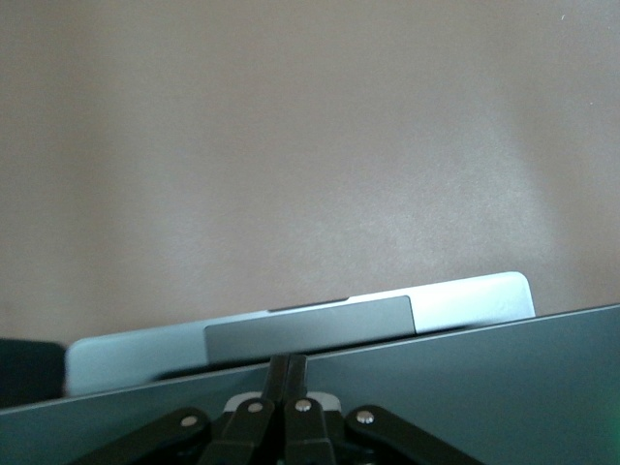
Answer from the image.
Guess how far the trackpad at (310, 330) is from the lens. A rough figure will do.
The distance between the lens and the trackpad at (310, 330) is 24 cm.
how far away is point (390, 209) from the camera in this shot
A rough figure will do.
The z-distance from the camera to point (390, 209) is 26 cm.
Depth estimate for the lid at (483, 388), please. A rough figure will do.
The camera is separated from the lid at (483, 388) by 16 cm.
What's the camera depth reading for point (239, 59)? A rough figure will do.
Point (239, 59) lies at roughly 27 cm from the camera.
I'd like the distance from the camera to point (440, 90). A rough figure will do.
Point (440, 90) sits 28 cm from the camera.
